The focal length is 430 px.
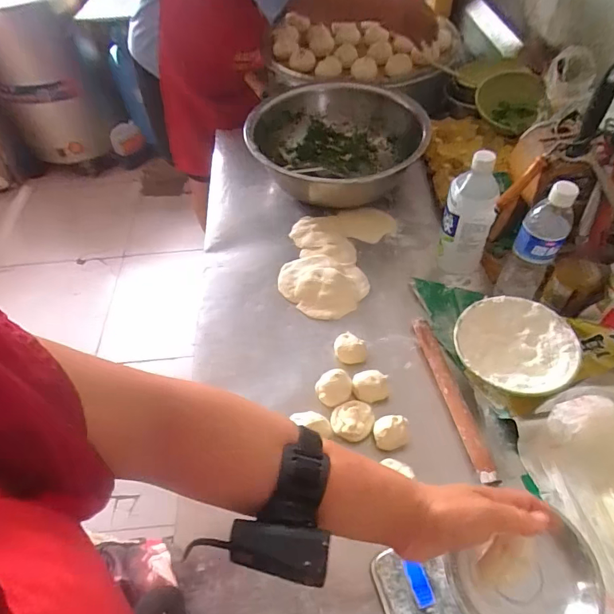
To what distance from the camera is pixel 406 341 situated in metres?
0.721

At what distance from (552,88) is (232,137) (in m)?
0.731

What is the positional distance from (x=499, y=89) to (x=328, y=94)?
1.298 ft

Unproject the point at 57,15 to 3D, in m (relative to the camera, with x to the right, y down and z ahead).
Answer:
(-1.153, -1.347, 2.112)

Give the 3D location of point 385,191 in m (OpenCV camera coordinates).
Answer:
(0.167, -0.242, 0.920)

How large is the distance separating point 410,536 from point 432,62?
112.0 cm

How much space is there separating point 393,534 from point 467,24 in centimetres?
145.2

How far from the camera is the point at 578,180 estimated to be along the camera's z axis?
69.8 centimetres

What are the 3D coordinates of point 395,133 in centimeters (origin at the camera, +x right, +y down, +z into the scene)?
(20.9, -40.4, 102.9)

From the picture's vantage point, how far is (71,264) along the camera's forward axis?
2207 millimetres

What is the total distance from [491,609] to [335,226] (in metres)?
0.694

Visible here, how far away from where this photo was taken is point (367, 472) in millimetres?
325

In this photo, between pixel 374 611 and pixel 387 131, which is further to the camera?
pixel 387 131

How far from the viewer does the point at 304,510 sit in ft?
1.011

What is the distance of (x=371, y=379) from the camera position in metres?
0.638

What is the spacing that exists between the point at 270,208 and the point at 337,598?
0.767 metres

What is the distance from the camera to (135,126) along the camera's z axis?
245.3 centimetres

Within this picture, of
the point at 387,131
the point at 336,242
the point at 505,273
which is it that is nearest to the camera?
the point at 505,273

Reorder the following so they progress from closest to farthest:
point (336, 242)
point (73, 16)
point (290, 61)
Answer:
point (336, 242), point (290, 61), point (73, 16)

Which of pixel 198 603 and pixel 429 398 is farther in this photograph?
pixel 429 398

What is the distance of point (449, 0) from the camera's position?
1287 mm

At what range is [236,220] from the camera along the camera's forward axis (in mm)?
963
